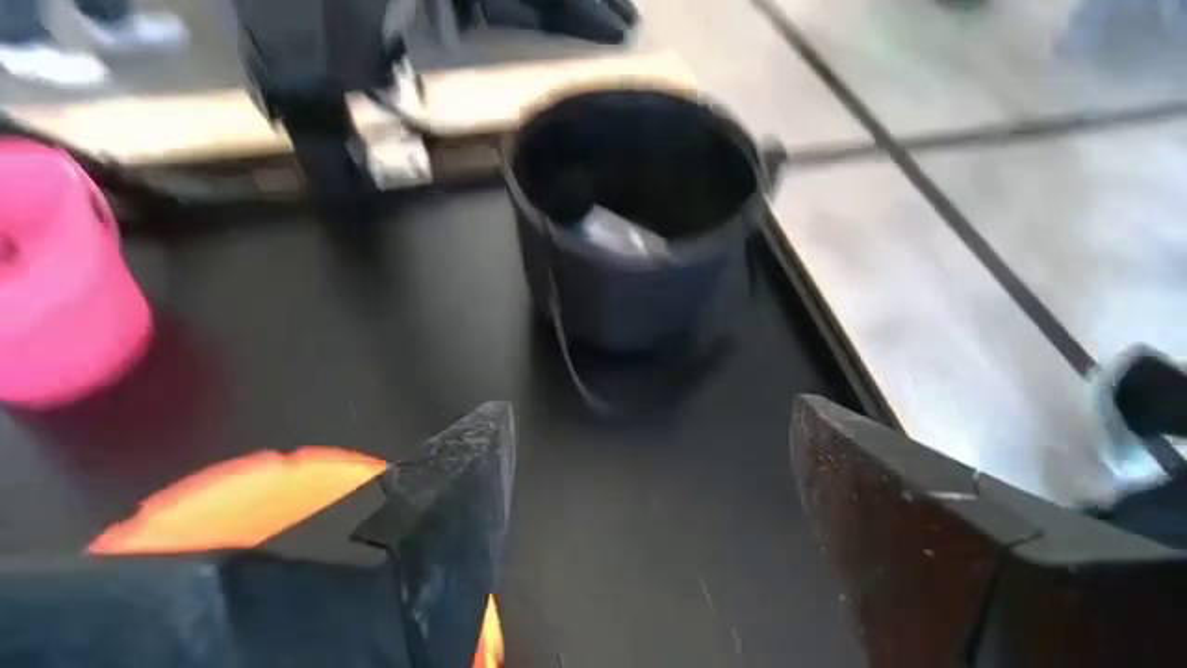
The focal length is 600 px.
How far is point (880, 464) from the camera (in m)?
0.078
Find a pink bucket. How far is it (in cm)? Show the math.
Pixel: (76, 316)
Edge pixels: (76, 166), (76, 399)
Size in the image = 399 − 166 = 233 px
True size ≈ 15.9 cm
Distance = focal length × true size / size in the image = 600 × 15.9 / 233 = 40.9 cm
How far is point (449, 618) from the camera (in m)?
0.073
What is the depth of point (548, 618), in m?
0.349
